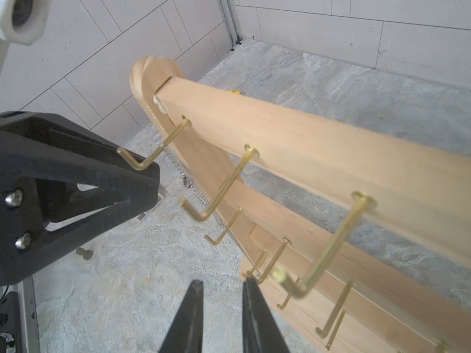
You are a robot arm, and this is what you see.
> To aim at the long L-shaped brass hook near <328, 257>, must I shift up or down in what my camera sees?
Up, in the image.
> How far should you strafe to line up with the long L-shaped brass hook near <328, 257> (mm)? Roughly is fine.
Around 30mm to the right.
